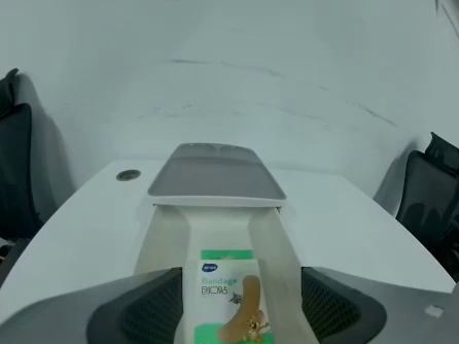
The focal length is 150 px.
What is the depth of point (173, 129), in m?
0.43
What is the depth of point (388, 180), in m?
0.76
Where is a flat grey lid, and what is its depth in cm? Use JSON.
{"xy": [216, 173], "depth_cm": 25.4}
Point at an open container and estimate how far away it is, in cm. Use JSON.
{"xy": [160, 244], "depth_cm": 17.9}
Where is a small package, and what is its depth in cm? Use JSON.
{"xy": [234, 305], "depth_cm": 13.4}
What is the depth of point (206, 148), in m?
0.35
